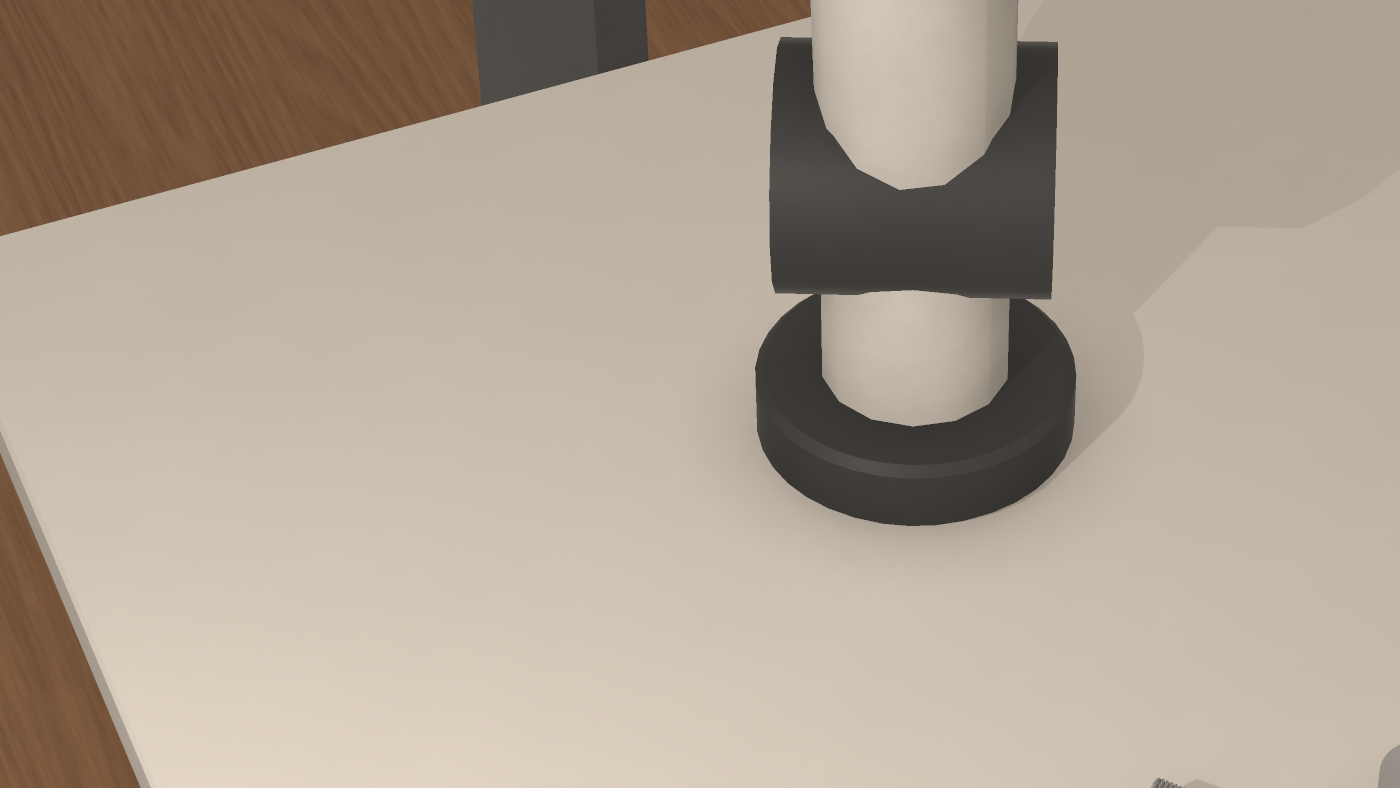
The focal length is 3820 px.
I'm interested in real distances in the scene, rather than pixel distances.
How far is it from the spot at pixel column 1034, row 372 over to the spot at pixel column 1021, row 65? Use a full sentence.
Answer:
The 3D distance between the spot at pixel column 1034, row 372 and the spot at pixel column 1021, row 65 comes to 16 centimeters.
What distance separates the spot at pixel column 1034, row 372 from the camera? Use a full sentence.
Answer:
The estimated depth of the spot at pixel column 1034, row 372 from the camera is 165 centimeters.
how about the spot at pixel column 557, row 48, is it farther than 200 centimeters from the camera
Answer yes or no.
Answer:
yes
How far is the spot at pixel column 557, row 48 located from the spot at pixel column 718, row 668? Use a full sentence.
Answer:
From the spot at pixel column 557, row 48 to the spot at pixel column 718, row 668 it is 106 centimeters.
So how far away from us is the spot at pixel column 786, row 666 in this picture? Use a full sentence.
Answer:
The spot at pixel column 786, row 666 sits 157 centimeters from the camera.
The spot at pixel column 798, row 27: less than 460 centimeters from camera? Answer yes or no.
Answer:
yes
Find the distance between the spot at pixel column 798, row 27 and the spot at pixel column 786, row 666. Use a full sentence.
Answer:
distance from the spot at pixel column 798, row 27 to the spot at pixel column 786, row 666 is roughly 45 centimeters
